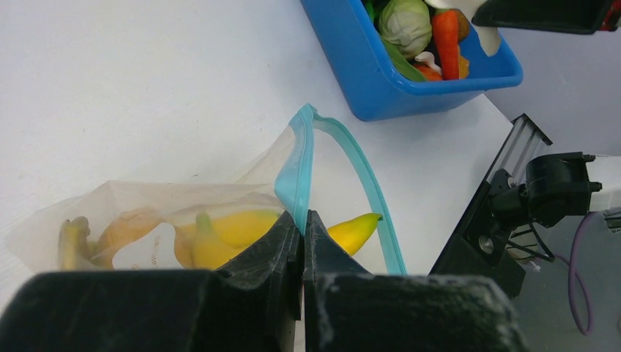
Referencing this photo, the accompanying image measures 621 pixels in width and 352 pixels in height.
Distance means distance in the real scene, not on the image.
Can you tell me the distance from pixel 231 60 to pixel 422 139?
0.338m

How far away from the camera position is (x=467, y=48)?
0.585 metres

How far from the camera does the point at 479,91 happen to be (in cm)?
48.2

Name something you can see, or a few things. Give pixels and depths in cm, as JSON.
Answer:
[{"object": "green cabbage", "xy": [404, 24], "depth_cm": 48.5}, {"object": "orange carrot", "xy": [446, 40], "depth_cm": 52.6}]

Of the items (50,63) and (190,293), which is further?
(50,63)

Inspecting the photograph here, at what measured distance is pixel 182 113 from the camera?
15.43 inches

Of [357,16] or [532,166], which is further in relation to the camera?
[532,166]

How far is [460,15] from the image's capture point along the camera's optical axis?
0.549 meters

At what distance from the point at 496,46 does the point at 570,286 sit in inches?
19.77

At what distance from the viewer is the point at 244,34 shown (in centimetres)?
48.4

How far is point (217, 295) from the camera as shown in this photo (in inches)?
1.54

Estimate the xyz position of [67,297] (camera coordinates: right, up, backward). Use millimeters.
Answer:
(-25, -12, -32)

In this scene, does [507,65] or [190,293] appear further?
[507,65]

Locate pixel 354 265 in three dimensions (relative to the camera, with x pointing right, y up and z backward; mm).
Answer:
(10, -23, -85)

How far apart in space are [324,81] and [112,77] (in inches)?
11.50

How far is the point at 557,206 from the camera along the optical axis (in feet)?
1.415

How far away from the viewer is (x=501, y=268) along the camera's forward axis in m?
0.500

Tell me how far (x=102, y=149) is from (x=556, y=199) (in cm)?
56.4
